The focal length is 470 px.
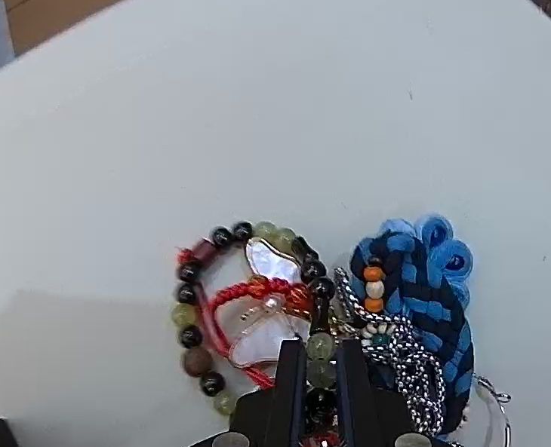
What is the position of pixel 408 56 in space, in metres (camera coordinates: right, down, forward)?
(0.056, -0.072, 0.185)

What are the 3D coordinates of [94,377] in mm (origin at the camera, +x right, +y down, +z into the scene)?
(-60, 50, 139)

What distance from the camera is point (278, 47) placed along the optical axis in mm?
188

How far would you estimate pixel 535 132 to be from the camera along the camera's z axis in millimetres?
169

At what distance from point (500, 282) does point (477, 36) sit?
0.117 meters

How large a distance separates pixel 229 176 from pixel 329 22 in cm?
8.7

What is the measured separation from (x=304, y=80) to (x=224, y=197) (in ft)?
0.195

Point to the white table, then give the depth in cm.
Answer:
[163, 133], 17.3 cm

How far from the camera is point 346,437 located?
8.1 centimetres

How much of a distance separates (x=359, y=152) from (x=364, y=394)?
3.88 inches

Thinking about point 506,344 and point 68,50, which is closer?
point 506,344

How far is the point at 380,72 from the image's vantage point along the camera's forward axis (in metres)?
0.181

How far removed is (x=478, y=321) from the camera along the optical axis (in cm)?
14.2

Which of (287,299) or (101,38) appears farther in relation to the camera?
(101,38)

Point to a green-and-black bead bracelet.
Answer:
(193,306)

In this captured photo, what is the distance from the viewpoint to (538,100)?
0.574ft

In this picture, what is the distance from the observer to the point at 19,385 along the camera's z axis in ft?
0.449

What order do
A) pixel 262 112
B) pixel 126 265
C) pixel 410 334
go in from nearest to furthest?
pixel 410 334 < pixel 126 265 < pixel 262 112

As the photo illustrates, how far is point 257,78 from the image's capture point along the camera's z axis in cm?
18.1

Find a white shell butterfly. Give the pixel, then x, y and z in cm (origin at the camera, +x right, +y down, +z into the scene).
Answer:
(265, 306), at (-0.3, 2.6, 14.4)

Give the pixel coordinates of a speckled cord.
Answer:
[412, 366]
